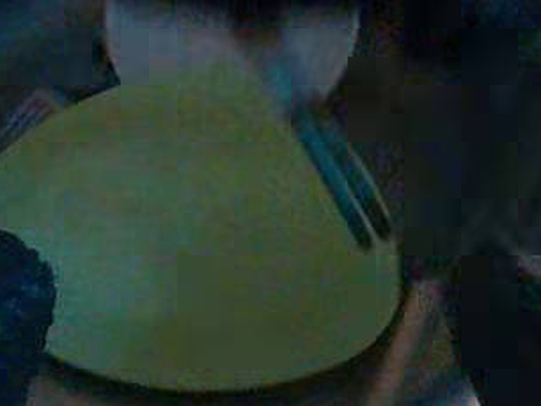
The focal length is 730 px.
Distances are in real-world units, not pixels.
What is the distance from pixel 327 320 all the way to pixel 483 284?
245 millimetres

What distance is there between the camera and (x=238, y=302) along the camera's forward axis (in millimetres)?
343

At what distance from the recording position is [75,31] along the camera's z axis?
47.3cm

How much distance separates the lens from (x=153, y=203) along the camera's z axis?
0.373m

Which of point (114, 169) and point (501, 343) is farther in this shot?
point (114, 169)

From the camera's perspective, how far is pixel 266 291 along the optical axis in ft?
1.140

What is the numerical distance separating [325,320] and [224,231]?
0.069m

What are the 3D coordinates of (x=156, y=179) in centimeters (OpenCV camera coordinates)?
(-6.2, -1.1, 38.3)

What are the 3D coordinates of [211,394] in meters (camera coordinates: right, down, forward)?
(-0.027, 0.087, 0.322)

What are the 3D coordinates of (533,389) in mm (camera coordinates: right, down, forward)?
(29, 21, 84)

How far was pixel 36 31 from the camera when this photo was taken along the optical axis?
1.529ft

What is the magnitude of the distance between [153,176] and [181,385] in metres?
0.121

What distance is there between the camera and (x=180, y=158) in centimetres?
39.5

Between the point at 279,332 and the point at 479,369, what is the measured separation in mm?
241

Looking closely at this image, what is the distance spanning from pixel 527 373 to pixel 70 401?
265mm

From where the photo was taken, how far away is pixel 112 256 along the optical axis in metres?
0.349

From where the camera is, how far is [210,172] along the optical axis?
390 mm

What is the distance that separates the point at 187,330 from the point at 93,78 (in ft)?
0.651

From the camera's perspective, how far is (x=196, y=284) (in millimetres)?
346
